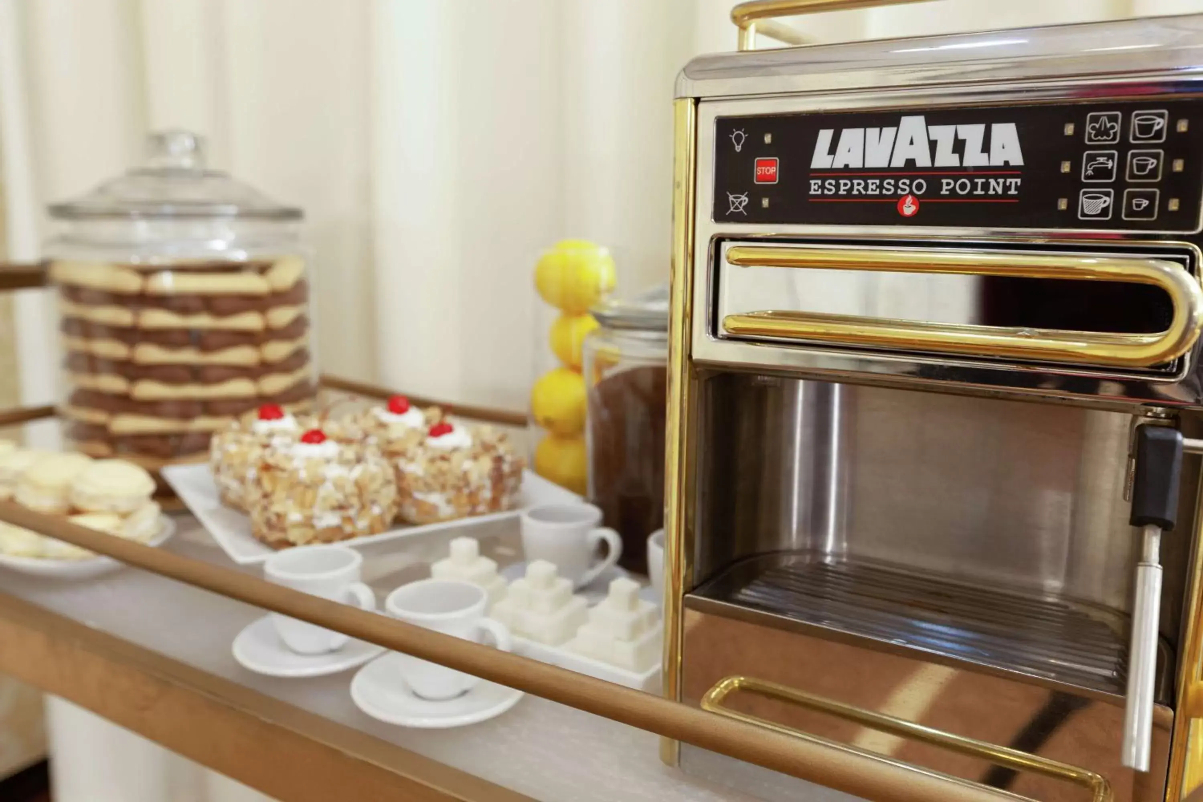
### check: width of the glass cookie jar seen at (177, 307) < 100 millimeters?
no

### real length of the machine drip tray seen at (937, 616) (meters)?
0.226 meters

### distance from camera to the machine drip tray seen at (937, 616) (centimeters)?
73.1 centimeters

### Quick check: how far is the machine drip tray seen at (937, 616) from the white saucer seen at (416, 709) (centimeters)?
30.0 centimeters

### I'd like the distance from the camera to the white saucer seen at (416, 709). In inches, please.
31.5 inches

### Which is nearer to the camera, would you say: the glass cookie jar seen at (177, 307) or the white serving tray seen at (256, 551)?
the white serving tray

